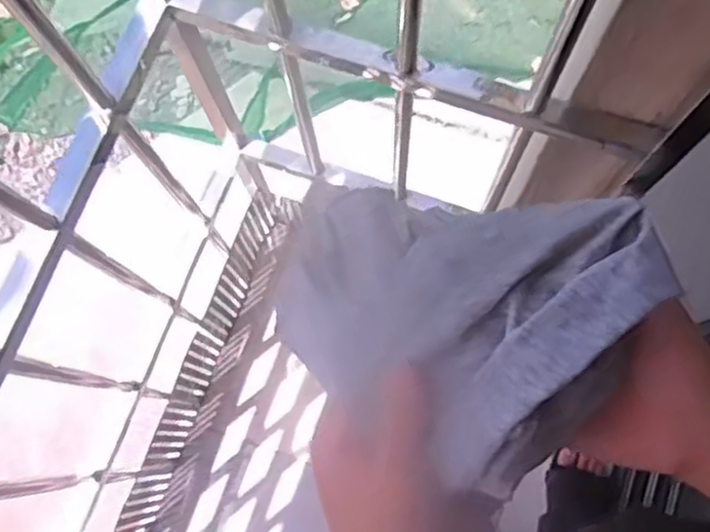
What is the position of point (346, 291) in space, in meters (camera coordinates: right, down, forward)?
(-0.003, 0.010, 0.298)

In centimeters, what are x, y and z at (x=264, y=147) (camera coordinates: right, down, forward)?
(-12.9, -16.9, 108.1)

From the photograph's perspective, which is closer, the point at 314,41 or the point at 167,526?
the point at 314,41

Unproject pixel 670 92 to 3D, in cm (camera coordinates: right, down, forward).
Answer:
(26.0, -14.4, 60.9)

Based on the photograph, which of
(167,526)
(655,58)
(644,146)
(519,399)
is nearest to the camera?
(519,399)

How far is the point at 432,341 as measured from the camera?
277mm

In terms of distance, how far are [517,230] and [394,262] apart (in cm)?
5.0

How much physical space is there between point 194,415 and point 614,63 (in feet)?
3.295

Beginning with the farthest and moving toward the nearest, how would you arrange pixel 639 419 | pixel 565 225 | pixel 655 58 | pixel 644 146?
pixel 644 146, pixel 655 58, pixel 639 419, pixel 565 225

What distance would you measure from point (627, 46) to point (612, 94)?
9.1cm

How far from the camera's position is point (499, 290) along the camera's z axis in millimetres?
278

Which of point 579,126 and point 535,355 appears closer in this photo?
point 535,355

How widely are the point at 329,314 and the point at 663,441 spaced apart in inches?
6.79

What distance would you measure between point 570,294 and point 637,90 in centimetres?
40.5

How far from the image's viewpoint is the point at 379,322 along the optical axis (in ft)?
0.942

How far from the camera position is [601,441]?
14.15 inches

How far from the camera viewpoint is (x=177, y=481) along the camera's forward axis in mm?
1343

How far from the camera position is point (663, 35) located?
20.64 inches

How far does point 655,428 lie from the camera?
343mm

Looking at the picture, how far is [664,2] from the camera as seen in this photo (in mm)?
492

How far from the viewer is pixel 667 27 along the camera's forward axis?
1.693ft

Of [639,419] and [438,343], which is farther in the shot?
[639,419]

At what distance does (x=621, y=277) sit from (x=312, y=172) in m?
0.810
